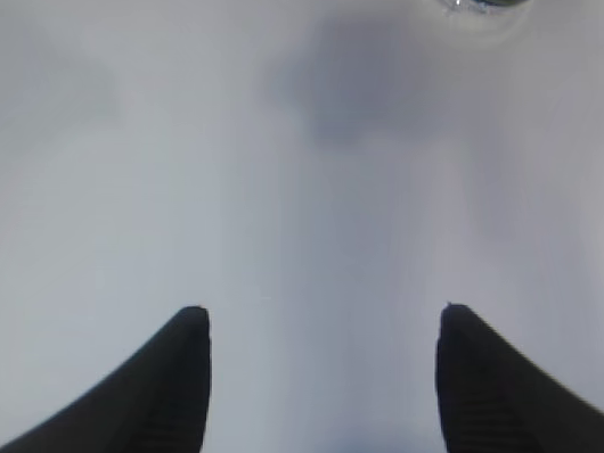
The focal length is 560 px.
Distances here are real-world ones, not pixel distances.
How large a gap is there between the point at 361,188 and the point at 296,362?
10.0 centimetres

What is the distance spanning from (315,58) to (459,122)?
8.8 cm

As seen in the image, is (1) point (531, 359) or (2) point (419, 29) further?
(1) point (531, 359)

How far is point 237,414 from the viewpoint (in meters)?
0.301

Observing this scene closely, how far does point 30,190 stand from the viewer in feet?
0.886

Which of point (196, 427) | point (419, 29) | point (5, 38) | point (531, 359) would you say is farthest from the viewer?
point (531, 359)

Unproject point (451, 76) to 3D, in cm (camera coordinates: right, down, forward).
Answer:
(8.2, -8.3, 30.4)

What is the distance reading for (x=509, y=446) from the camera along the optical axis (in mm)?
83

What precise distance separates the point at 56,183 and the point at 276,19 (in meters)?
0.135

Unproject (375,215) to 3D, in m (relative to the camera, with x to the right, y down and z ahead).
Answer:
(0.040, -0.006, 0.304)

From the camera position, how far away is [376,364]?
31.4 cm

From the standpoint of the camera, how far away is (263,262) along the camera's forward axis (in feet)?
0.968

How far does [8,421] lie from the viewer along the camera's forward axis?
0.280m

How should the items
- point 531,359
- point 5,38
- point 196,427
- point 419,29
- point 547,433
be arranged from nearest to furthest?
point 547,433, point 196,427, point 5,38, point 419,29, point 531,359

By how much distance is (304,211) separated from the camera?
29.6 cm

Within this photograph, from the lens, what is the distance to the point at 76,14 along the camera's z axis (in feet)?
0.871

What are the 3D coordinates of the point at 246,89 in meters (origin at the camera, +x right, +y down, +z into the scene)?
(-0.028, -0.070, 0.284)

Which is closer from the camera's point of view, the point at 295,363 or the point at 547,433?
the point at 547,433

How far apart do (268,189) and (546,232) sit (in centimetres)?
16.5

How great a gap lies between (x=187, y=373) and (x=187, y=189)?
19.2 cm

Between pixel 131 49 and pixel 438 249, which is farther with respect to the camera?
pixel 438 249

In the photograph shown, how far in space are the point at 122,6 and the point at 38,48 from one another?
44 mm

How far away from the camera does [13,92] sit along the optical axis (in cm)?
26.4
